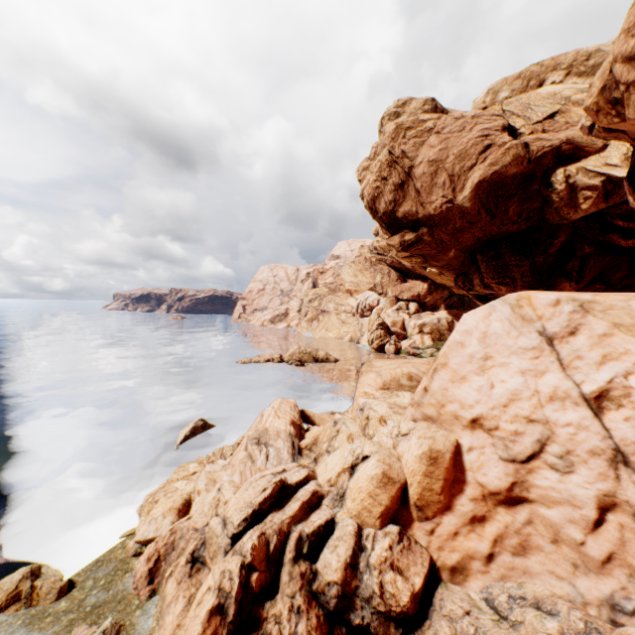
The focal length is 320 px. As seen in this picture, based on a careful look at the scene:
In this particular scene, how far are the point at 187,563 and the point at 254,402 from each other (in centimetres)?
2315

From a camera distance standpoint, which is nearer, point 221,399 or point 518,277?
point 221,399

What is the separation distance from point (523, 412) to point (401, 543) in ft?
15.4

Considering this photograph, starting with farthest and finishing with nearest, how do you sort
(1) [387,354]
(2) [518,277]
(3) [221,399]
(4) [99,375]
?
(1) [387,354] > (4) [99,375] > (2) [518,277] > (3) [221,399]

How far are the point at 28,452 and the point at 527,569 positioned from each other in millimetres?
27349

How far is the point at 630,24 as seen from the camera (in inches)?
322

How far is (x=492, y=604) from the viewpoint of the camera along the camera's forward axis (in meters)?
7.51

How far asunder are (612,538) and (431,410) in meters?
4.62

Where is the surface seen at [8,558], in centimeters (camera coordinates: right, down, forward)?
(-1218, 948, 1252)

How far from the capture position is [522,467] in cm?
819

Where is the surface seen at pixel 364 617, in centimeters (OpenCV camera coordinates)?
(114, 726, 768)

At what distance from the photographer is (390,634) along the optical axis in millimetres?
7602

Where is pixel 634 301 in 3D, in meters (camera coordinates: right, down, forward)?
(7.82, -0.40, 7.84)

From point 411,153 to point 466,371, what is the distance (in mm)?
34419

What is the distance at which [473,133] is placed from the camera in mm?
31875

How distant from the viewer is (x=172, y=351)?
5991 centimetres

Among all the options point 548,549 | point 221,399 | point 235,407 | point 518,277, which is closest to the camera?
point 548,549

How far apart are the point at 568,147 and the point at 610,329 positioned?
1199 inches

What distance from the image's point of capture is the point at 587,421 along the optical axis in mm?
7699

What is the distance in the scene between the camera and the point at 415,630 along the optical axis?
7.65 metres

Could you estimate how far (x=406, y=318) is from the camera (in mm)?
72500

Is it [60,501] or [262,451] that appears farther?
[60,501]
